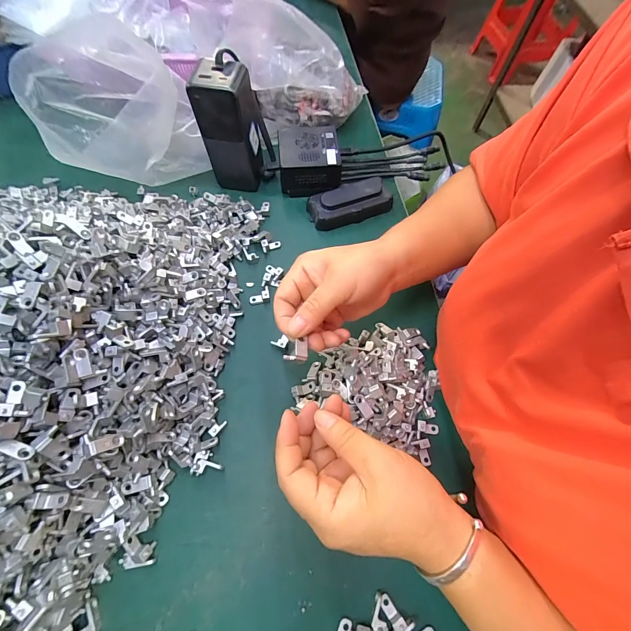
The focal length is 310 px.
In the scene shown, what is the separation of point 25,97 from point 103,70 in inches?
3.36

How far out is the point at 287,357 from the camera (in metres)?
0.239

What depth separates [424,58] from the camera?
0.754 m

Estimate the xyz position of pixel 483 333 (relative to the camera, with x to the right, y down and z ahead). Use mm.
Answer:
(125, 13, 231)

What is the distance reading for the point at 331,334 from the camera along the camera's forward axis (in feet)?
0.846

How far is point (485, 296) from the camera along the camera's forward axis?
0.227 metres

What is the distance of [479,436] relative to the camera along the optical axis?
231mm

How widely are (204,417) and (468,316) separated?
0.244m

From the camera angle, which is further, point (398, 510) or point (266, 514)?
point (266, 514)

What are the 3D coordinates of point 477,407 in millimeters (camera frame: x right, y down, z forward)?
(123, 70, 236)

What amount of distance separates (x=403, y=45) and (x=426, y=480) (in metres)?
0.852

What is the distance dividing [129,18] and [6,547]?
2.036ft

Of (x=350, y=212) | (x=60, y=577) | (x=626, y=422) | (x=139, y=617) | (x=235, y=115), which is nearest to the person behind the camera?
(x=626, y=422)

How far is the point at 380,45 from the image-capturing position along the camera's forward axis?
0.658 m

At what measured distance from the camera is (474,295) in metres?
0.236

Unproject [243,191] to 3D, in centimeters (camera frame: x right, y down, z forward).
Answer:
(-9.7, -16.9, 43.2)

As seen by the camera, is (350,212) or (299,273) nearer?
(299,273)

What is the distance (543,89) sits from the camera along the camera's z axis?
1.183 m

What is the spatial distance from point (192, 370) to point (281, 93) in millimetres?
378

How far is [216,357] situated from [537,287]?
0.277 m

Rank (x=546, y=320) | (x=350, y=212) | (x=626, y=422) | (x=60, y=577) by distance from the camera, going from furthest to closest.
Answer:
(x=350, y=212) → (x=60, y=577) → (x=546, y=320) → (x=626, y=422)

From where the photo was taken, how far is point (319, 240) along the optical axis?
40.5cm
